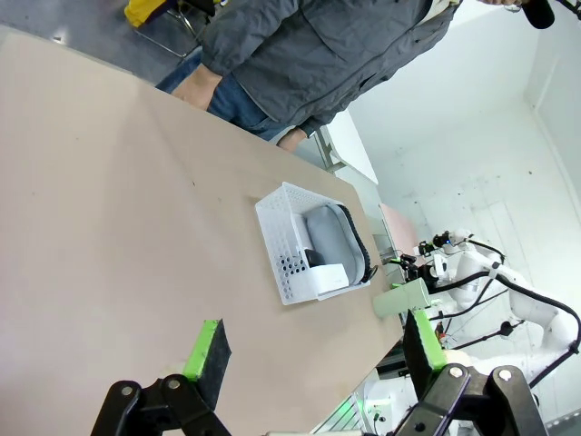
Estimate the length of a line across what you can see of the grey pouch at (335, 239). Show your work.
True size ≈ 18.7 cm
Edges: (319, 207), (358, 283)
Apparent size = sqrt((358 - 319)^2 + (283 - 207)^2) = 85 px
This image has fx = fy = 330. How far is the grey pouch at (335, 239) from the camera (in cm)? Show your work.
Depth = focal length * true size / apparent size = 330 * 18.7 / 85 = 72.6 cm
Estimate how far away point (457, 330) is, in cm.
278.7
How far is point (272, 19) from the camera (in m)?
0.52
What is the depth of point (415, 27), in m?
0.62
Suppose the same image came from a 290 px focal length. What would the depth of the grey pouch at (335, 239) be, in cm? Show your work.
Depth = focal length * true size / apparent size = 290 * 18.7 / 85 = 63.8 cm
